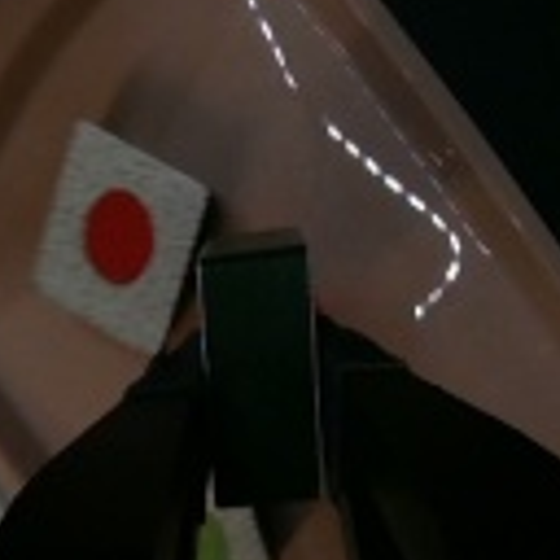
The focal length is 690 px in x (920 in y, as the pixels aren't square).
For this image, determine the depth of the pink tray at x=496, y=251.
7.7 in.

